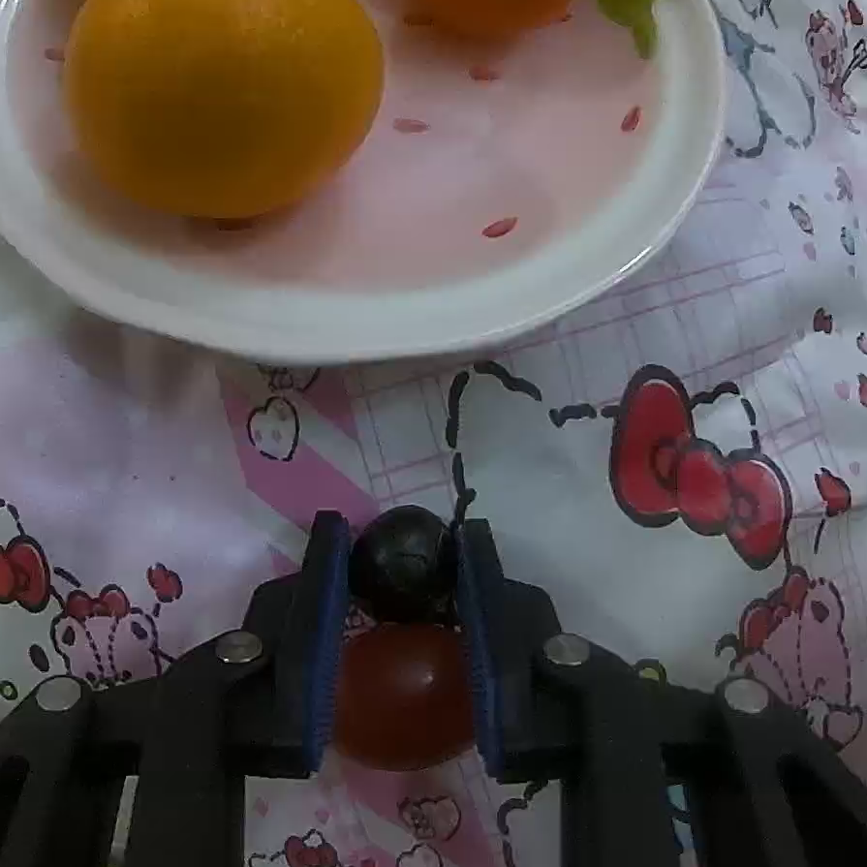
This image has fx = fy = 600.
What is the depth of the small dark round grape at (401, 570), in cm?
11.8
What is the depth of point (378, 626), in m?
0.111
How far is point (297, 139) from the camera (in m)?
0.096
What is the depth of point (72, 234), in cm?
9.9
